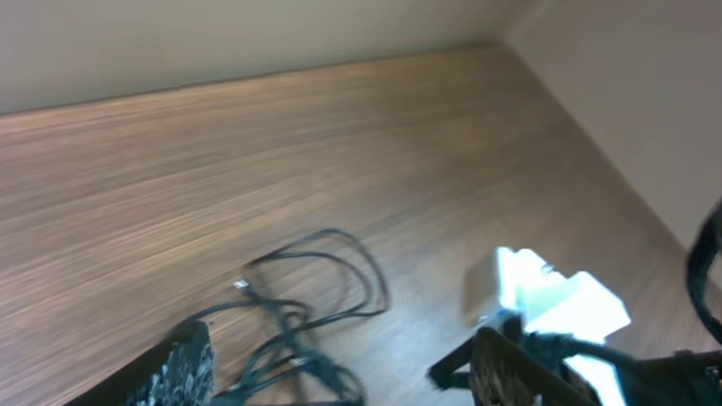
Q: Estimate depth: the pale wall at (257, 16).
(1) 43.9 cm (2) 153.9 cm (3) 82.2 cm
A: 1
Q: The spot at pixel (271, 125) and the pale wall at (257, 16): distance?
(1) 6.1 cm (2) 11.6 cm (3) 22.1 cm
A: 2
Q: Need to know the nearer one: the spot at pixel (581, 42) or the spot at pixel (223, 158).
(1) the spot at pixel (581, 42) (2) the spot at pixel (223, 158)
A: 2
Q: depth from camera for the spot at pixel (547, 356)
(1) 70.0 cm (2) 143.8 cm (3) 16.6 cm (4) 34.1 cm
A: 3
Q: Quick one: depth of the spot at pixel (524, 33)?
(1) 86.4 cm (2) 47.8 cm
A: 1
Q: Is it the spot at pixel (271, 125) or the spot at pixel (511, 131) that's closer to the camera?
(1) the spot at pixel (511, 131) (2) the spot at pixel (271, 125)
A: 2
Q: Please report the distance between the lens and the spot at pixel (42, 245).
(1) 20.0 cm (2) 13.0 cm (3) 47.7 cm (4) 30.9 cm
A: 4
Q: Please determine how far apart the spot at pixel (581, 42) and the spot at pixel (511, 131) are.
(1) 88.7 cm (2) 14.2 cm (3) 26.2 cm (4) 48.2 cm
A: 3
